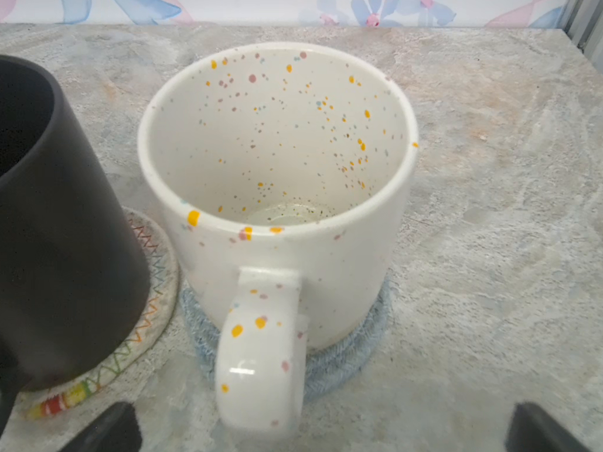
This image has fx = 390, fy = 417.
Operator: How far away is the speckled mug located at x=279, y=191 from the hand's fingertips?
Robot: approx. 125 millimetres
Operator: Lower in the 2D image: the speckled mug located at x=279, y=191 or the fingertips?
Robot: the fingertips
